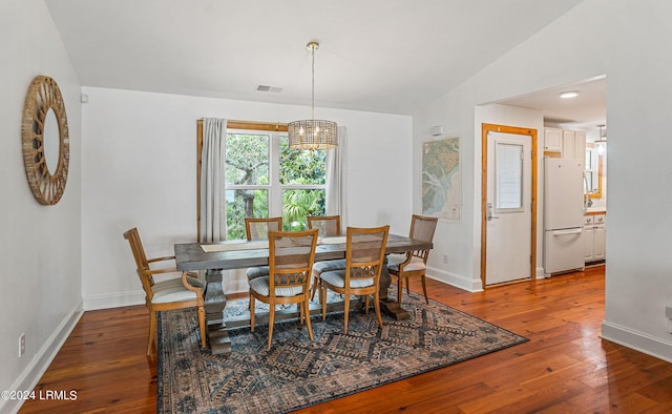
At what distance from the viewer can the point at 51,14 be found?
284 cm

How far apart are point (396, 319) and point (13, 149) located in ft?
10.4

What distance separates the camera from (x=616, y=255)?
3107mm

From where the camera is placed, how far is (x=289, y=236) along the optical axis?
2830mm

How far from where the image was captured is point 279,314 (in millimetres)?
3441

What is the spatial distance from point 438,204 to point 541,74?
2075 millimetres

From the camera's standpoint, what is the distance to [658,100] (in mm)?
2795

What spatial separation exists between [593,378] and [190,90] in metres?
4.54

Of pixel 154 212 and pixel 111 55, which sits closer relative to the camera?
pixel 111 55

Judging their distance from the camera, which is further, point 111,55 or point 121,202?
point 121,202

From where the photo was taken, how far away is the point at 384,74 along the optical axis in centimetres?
430

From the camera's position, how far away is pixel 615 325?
3.11 m

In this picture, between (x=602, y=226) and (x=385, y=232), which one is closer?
(x=385, y=232)

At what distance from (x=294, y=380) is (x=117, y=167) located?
3.06 m

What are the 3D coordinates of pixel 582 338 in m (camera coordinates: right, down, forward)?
(2.10, 1.12, 3.17)

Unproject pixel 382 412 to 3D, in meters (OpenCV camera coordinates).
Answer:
(0.27, 1.18, 2.14)

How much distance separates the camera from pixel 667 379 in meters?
2.50

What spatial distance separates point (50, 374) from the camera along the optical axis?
2564 millimetres

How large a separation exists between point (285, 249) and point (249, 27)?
6.39 ft

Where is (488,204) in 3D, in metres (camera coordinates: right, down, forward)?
(1.97, -0.03, 4.79)

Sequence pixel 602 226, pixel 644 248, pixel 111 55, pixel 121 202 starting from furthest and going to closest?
pixel 602 226, pixel 121 202, pixel 111 55, pixel 644 248

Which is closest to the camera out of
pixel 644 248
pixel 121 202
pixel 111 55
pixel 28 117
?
pixel 28 117

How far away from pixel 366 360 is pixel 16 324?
7.31 ft
